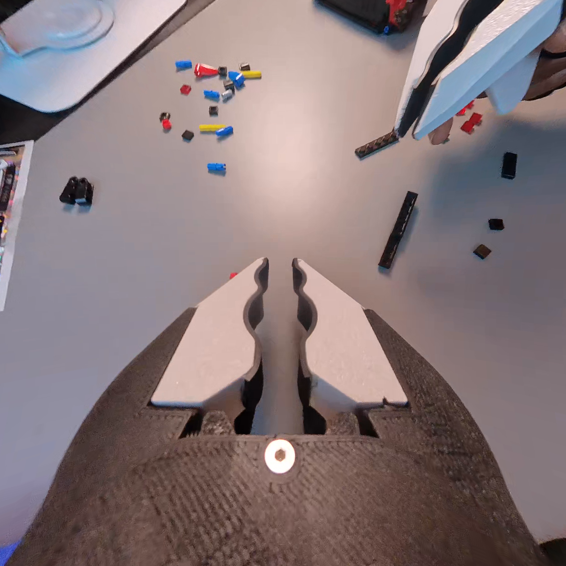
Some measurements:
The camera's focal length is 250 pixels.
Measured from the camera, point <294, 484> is 4.6 cm away.
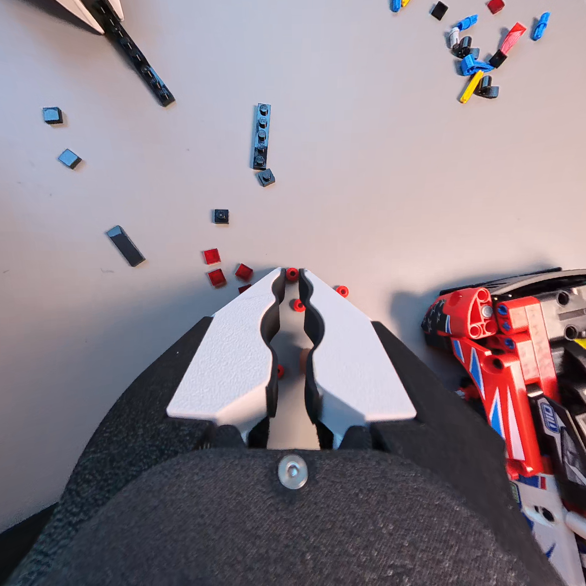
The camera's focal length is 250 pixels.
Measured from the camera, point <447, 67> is 17.1 cm away.
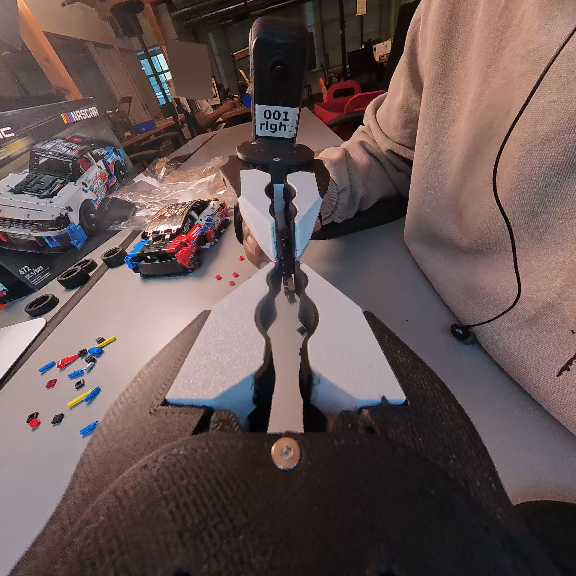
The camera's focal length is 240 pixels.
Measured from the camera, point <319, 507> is 4.3 cm away.
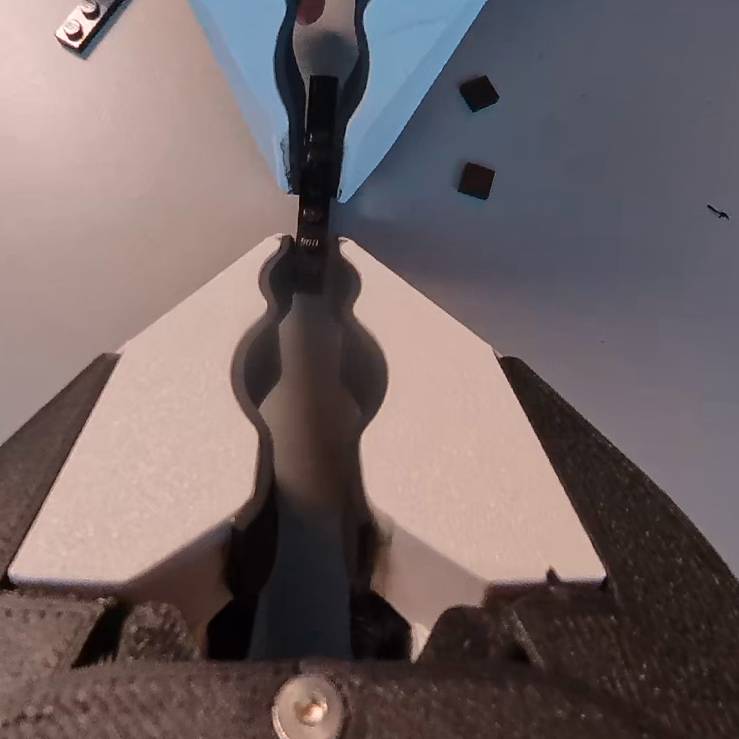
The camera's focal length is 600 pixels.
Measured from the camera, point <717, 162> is 17.2 cm away.
